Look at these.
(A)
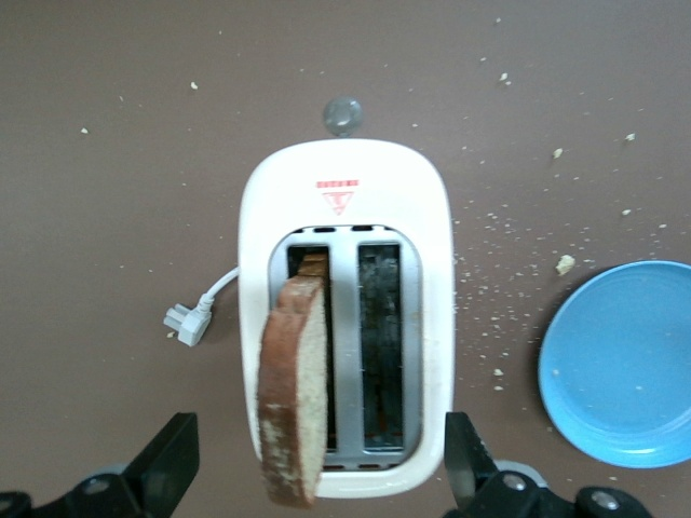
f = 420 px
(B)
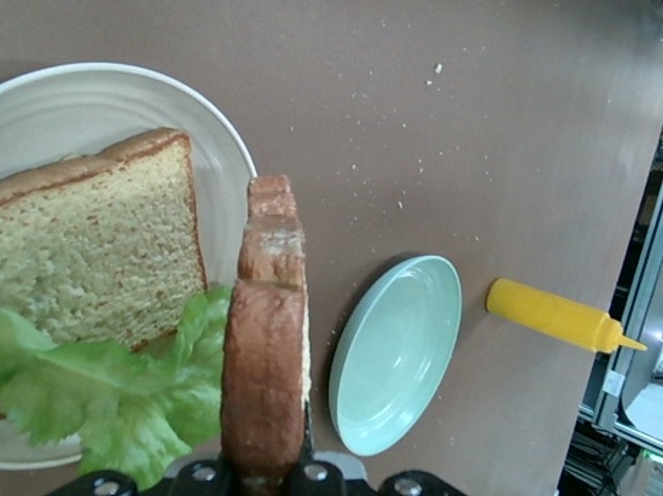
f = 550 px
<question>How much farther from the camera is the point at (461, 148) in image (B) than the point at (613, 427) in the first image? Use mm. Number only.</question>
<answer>153</answer>
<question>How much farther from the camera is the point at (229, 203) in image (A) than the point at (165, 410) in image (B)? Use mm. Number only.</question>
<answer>176</answer>
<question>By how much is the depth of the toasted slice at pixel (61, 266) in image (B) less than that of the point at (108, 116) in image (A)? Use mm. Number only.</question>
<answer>140</answer>
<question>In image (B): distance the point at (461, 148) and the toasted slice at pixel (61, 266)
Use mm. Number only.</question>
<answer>416</answer>
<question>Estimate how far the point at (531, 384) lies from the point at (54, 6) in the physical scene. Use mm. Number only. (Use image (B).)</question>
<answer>968</answer>
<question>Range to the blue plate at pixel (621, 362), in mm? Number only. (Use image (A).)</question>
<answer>401</answer>
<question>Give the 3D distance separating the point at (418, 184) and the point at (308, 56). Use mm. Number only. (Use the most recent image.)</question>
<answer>195</answer>
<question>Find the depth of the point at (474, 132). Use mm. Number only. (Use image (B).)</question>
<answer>569</answer>
